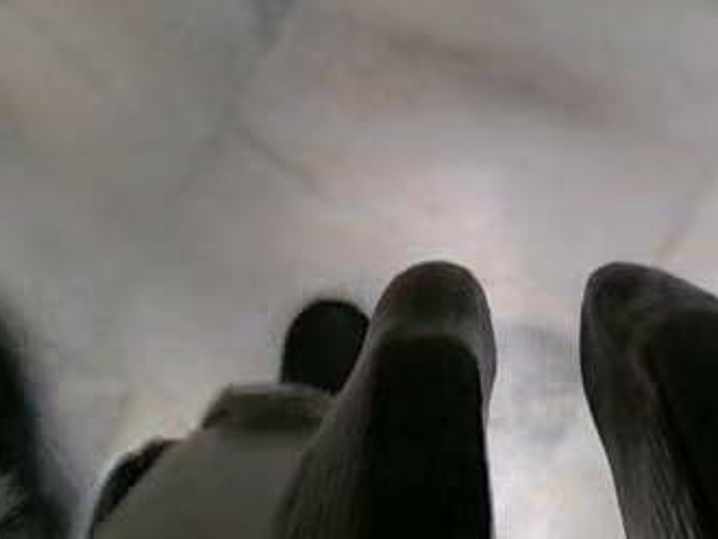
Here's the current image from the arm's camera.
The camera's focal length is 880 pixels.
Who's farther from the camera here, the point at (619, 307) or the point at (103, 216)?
The point at (103, 216)
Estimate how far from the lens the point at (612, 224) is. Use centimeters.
65.1 centimetres
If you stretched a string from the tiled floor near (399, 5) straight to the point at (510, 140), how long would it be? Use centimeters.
13.0 centimetres
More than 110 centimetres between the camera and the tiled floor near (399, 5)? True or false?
False
